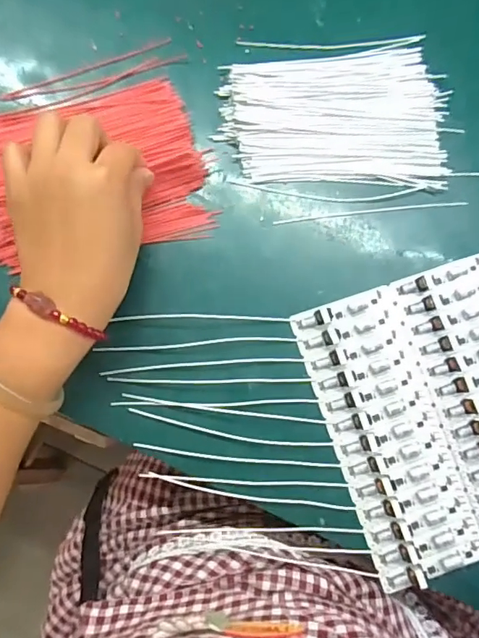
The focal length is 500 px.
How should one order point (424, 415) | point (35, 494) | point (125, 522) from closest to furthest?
1. point (424, 415)
2. point (125, 522)
3. point (35, 494)

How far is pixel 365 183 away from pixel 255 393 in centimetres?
17.4

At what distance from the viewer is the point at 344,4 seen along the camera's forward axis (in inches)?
15.01

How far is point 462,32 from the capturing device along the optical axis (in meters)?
0.382

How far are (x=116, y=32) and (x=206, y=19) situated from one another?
69 millimetres

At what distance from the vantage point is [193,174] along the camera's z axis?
36.1cm

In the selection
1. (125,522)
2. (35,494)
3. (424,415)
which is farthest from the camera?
(35,494)

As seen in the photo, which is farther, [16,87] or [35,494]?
[35,494]

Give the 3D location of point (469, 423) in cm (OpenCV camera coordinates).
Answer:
(15.8, 7.2, 34.3)

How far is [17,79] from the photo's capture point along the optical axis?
1.219 feet

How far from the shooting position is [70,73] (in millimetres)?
374

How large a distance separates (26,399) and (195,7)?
1.023 ft

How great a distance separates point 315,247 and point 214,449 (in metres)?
0.160

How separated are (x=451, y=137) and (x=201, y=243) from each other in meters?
0.201

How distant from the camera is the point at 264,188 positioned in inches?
14.42

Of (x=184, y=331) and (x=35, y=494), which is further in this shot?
(x=35, y=494)

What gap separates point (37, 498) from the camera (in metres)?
1.126

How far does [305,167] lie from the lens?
367 millimetres

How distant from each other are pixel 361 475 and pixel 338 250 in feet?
0.518

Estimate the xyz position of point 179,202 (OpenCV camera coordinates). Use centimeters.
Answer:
(-4.4, -8.4, 36.2)

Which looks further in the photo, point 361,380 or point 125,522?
point 125,522

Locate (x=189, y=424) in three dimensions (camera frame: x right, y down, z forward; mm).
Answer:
(-35, 73, 344)

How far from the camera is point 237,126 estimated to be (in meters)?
0.364
